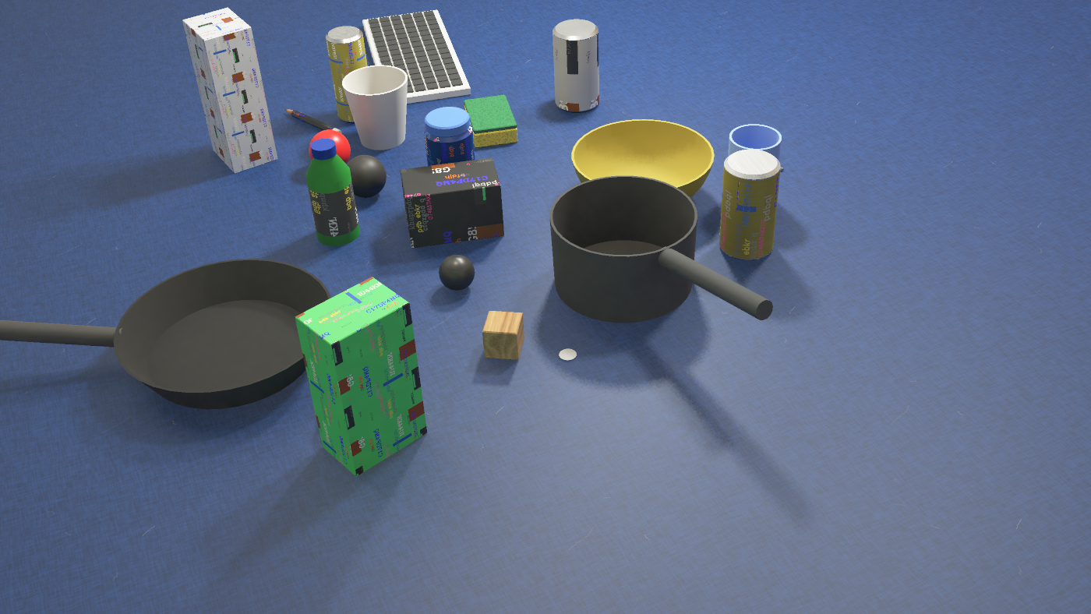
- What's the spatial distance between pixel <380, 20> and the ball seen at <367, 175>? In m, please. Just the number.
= 0.55
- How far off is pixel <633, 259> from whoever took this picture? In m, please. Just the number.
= 1.32
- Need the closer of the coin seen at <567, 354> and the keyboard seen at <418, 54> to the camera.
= coin
